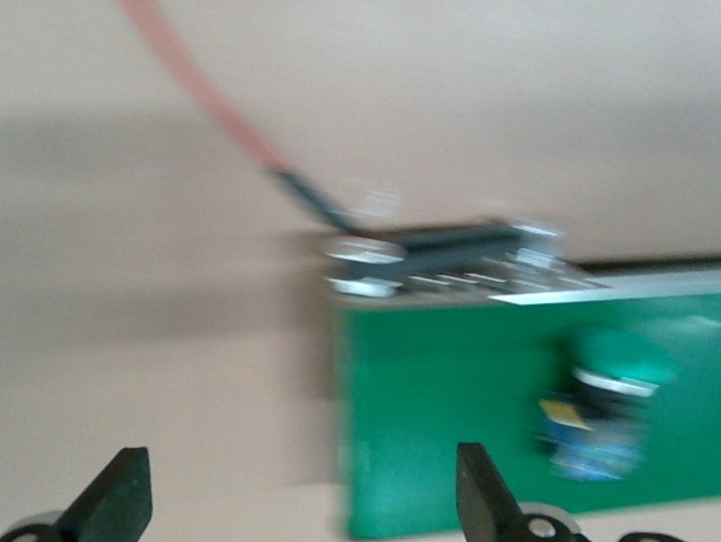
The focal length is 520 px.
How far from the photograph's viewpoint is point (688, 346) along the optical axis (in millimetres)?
295

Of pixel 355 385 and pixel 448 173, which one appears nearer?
pixel 355 385

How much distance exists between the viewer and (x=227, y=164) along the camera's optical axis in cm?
28.3

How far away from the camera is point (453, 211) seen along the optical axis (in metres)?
0.32

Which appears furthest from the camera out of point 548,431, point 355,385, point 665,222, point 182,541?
point 182,541

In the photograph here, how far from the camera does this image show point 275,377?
0.34 metres

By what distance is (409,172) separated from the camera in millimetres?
303

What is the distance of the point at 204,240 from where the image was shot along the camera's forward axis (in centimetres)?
29.6

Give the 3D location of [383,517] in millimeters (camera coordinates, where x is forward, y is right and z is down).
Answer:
(302, 13, 142)

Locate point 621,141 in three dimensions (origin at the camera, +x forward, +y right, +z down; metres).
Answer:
(0.319, 0.158, -0.079)

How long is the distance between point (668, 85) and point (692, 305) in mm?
131

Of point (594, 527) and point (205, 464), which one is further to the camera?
point (594, 527)

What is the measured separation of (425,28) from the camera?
10.84 inches

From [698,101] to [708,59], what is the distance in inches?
0.92

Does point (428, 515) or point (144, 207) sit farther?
point (428, 515)

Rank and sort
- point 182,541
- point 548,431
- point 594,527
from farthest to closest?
point 594,527 > point 182,541 > point 548,431

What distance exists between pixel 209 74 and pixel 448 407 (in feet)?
0.71

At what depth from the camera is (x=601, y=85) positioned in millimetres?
304

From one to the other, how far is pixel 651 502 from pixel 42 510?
39.6 cm

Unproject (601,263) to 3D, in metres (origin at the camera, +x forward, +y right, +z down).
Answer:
(0.349, 0.159, -0.005)

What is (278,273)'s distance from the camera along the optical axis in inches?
12.24

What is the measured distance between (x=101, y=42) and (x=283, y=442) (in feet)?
0.87

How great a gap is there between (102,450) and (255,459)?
10.0 cm
